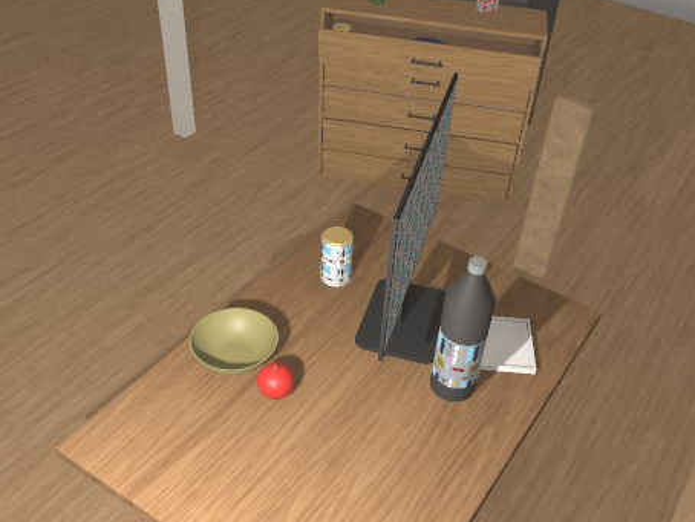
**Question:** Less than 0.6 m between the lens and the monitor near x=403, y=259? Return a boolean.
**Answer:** false

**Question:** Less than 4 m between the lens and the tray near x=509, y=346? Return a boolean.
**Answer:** true

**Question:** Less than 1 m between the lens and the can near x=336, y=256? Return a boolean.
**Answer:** false

